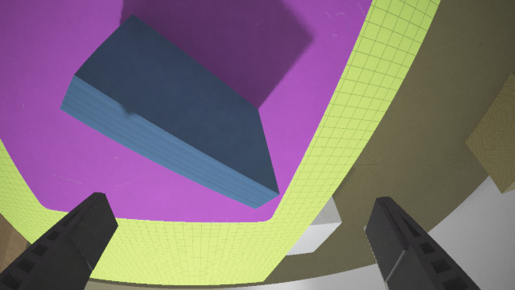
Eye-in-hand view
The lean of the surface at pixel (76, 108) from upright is 90 deg.
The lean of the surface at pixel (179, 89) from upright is 0 deg.
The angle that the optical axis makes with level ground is 45 deg.
